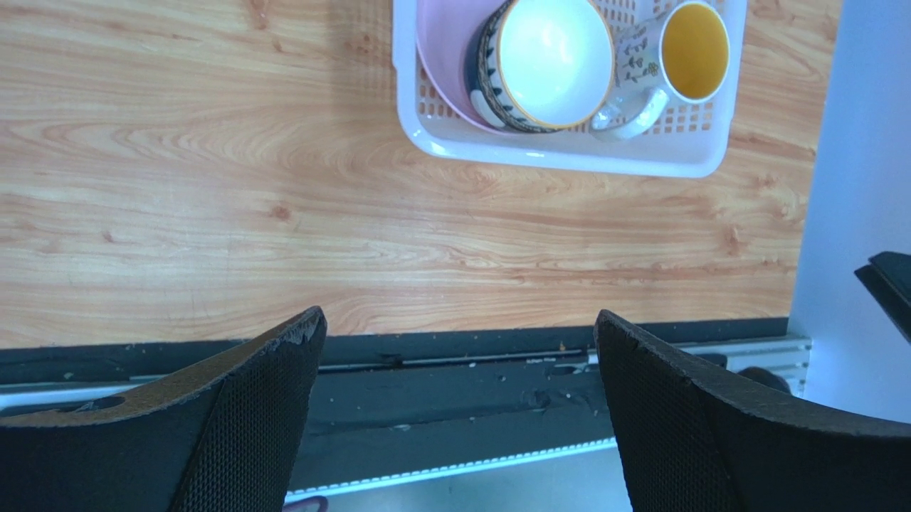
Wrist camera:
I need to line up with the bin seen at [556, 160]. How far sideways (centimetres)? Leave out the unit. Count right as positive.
+7.9
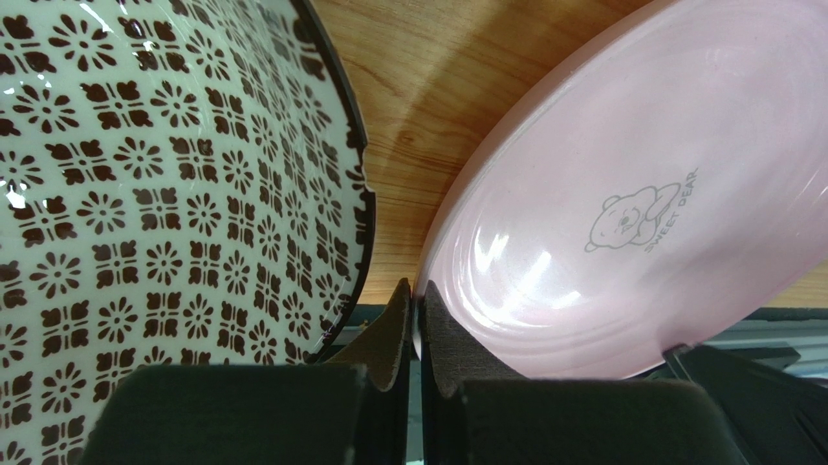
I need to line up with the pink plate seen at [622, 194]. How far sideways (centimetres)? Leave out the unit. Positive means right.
+7.8
